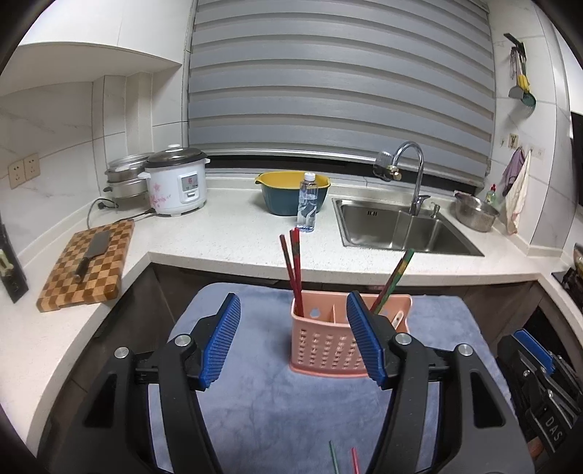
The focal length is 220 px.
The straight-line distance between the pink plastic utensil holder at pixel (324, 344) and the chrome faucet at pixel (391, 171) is twenty-five inches.
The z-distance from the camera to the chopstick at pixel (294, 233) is twelve inches.
